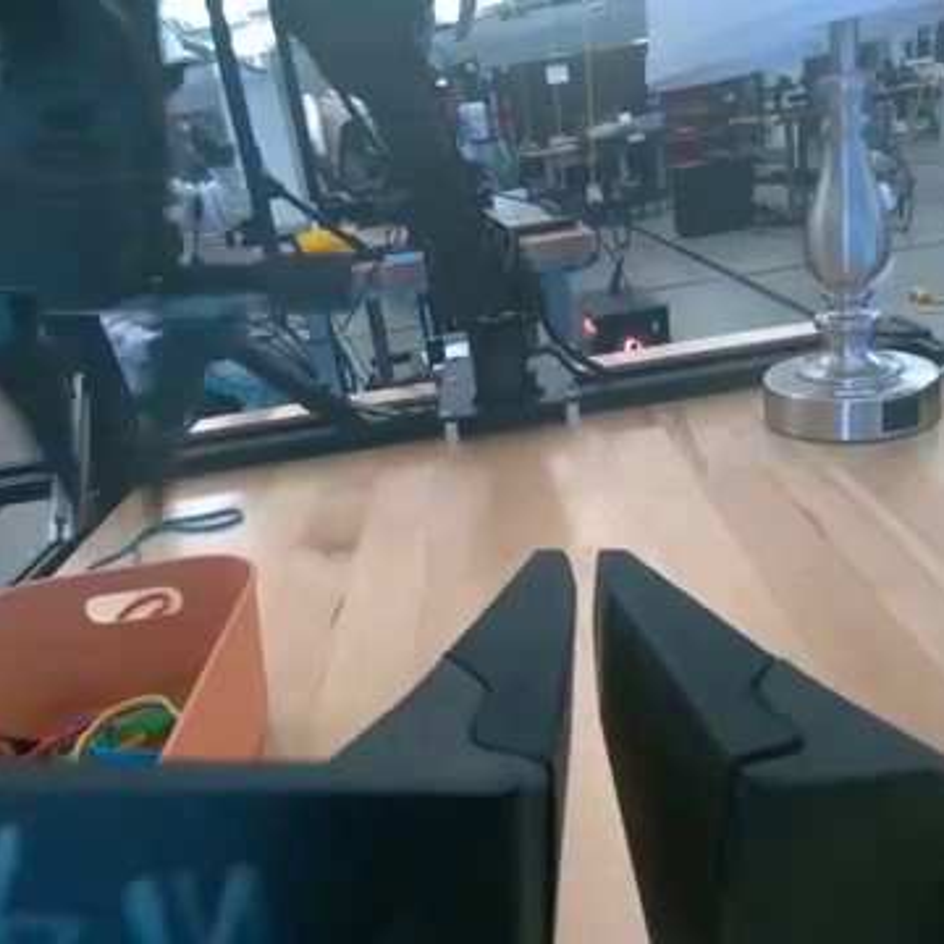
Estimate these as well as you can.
Q1. relative position of the bin @ <121, 654> wrt fingertips in gripper coords
A1. Left by 19.2cm, down by 17.3cm and forward by 25.8cm.

